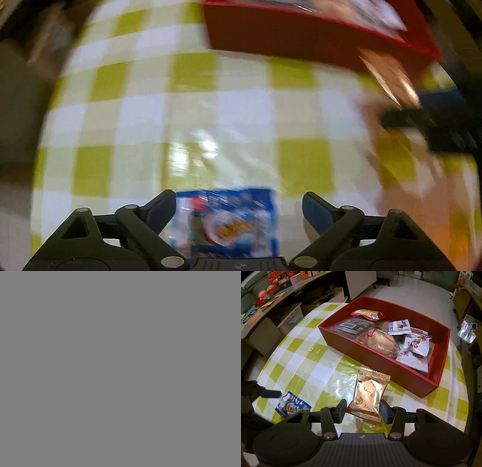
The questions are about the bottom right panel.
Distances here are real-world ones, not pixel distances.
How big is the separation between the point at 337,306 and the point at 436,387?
17.66 inches

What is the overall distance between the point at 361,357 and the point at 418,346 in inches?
4.95

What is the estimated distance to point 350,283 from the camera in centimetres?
59.5

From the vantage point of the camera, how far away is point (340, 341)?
0.753ft

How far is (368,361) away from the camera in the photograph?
0.231 meters

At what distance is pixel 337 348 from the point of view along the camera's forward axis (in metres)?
0.270

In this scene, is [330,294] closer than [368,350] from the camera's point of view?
No

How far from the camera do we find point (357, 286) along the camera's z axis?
68.7cm

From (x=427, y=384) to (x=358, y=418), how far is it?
0.462 ft

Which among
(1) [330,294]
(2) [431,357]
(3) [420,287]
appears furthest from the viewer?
(3) [420,287]

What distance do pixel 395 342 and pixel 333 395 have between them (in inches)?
6.74

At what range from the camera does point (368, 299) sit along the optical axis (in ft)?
0.951

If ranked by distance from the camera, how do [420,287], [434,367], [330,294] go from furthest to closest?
[420,287], [330,294], [434,367]

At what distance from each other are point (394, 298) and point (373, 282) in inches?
11.99

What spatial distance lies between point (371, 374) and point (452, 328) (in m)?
0.977

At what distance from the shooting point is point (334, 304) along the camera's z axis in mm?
409

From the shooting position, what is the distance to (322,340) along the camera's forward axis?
0.308 m

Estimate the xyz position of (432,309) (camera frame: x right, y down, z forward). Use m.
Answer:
(0.679, -0.643, 0.780)

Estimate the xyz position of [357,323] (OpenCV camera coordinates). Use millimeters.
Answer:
(-13, -121, 239)

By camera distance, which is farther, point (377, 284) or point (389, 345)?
point (377, 284)

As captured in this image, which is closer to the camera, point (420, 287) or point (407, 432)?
point (407, 432)

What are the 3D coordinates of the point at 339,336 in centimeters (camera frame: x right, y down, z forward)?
(-4.8, -8.0, 21.6)

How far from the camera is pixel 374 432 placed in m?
0.192
